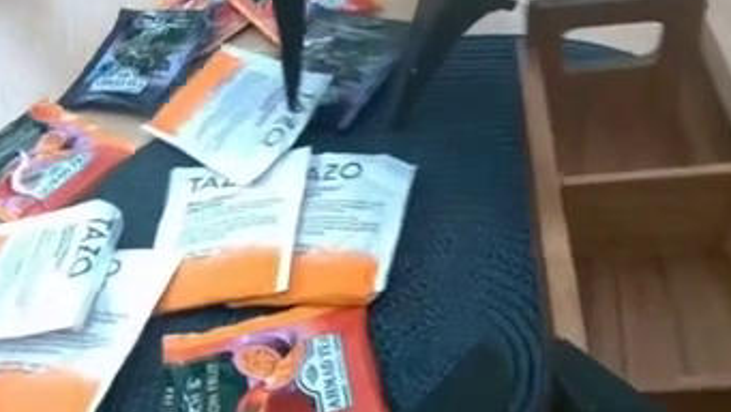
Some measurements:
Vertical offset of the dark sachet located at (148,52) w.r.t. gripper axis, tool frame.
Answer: up 1.2 inches
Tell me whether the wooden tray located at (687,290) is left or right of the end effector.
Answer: right
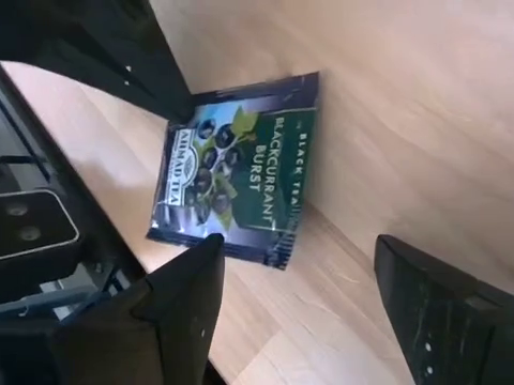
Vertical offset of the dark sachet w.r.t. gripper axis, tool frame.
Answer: up 0.9 inches
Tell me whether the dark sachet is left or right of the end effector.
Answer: left
